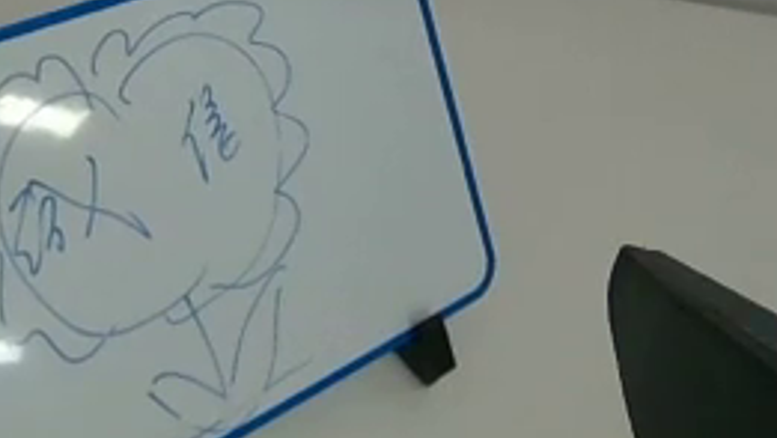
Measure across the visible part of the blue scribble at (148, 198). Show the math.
Physical size ≈ 18.0 cm
Edge pixels: (78, 66), (258, 405)
Size in pixels = √((258 − 78)² + (405 − 66)²) = 384 px
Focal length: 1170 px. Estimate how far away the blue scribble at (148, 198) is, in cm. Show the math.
Distance = focal length × physical size / size in pixels = 1170 × 18.0 / 384 = 54.8 cm
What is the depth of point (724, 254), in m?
0.744
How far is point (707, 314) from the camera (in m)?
0.118
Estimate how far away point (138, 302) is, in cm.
51.4
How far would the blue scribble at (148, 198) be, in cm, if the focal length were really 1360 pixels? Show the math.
Distance = focal length × physical size / size in pixels = 1360 × 18.0 / 384 = 63.8 cm
